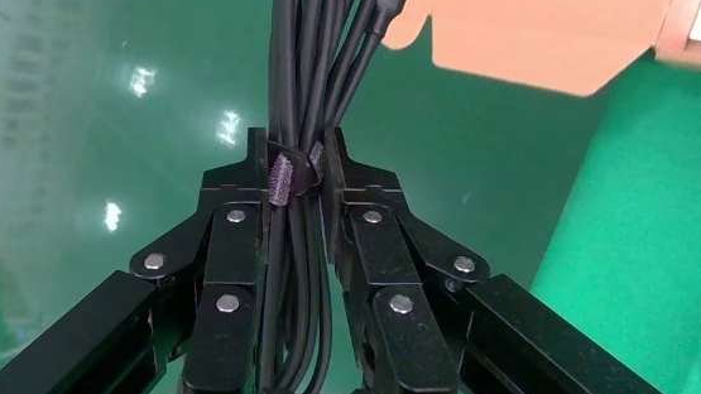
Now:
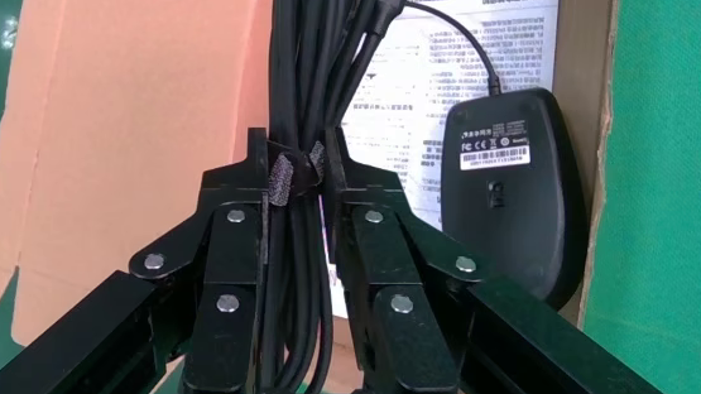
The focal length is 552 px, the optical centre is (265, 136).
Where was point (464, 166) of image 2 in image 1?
out of view
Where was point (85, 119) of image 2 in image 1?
out of view
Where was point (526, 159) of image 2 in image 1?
out of view
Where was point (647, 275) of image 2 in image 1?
out of view
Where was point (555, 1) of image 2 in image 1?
out of view
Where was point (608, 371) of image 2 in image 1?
on the gripper
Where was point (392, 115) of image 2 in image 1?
out of view
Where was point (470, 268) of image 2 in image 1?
on the gripper
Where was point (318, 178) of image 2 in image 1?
on the gripper
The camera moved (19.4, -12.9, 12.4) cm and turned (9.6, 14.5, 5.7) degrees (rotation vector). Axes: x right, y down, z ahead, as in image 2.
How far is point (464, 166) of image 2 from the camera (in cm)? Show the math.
Match in image 1: out of view, so can't triangulate
Depth by eye ≈ 25.8 cm
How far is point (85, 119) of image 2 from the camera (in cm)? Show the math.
Match in image 1: out of view, so can't triangulate
Depth by eye ≈ 39.0 cm
